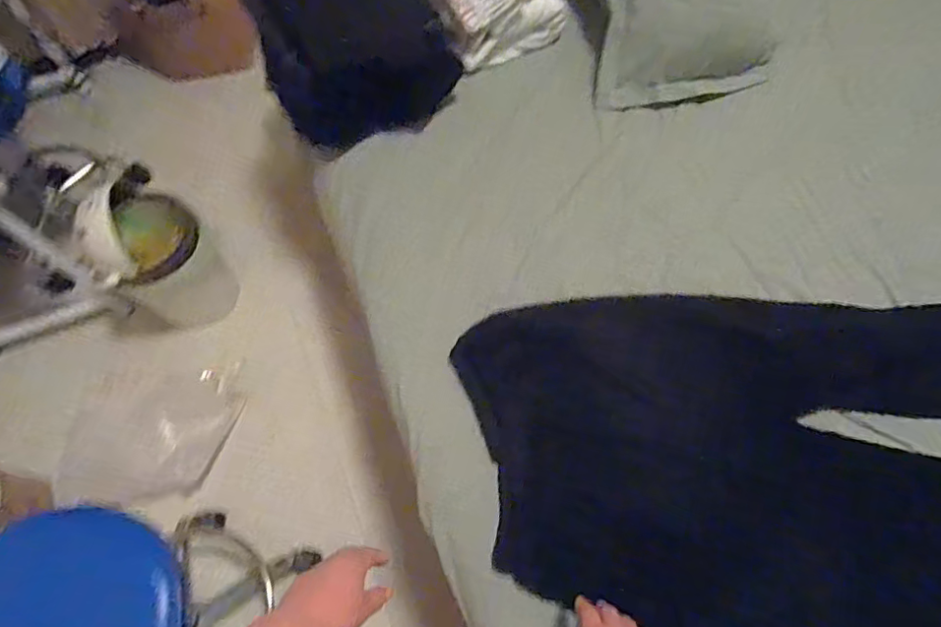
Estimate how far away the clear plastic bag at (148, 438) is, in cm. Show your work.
Edges: (64, 445), (234, 429)
Physical span: about 40.0 cm
Span in pixels = sqrt((234 - 64)^2 + (445 - 429)^2) = 171 px
Focal length: about 560 px
Depth = focal length * physical span / span in pixels = 560 * 40.0 / 171 = 131.0 cm
